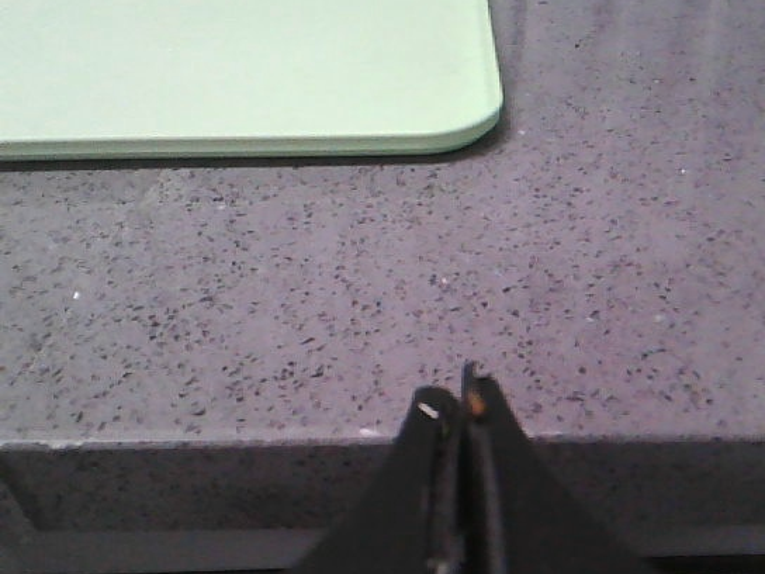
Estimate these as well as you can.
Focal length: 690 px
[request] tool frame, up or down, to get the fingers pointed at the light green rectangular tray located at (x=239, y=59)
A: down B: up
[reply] B
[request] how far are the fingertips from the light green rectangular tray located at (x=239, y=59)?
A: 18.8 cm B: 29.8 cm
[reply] B
